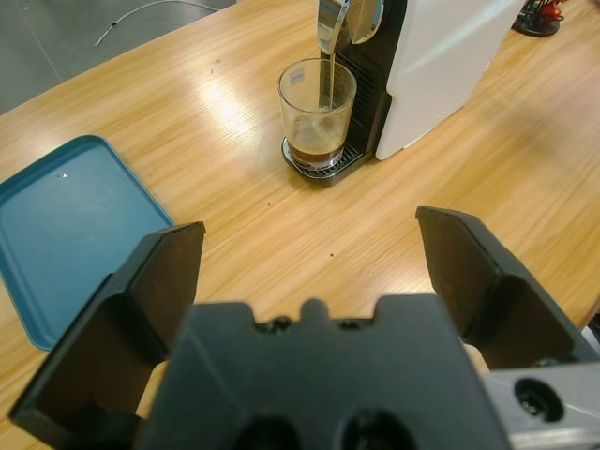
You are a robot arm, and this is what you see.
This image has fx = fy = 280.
If you stretched a string from point (569, 95) straight to point (499, 63), how long would it be (cm)? Answer in JSON.
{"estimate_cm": 11.4}

Which one is less deep in the scene, point (331, 116) or point (569, 95)? Answer in JSON.
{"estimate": "point (331, 116)"}

Estimate the distance between the camera and point (179, 106). (Unit: cm) Answer in JSON.
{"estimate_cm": 39.6}

From where the camera stands, is point (166, 143) or point (499, 63) closer? Answer in JSON.
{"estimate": "point (166, 143)"}

What is the distance between the camera and point (392, 36) (cm)? Answer in JSON.
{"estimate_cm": 21.3}

Guess how far point (131, 287) is from the lens. (Unit: cm) Answer in JSON.
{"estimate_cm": 7.3}

How far does point (131, 287) sit from point (331, 116) (cm)? Answer in JSON.
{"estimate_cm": 22.9}

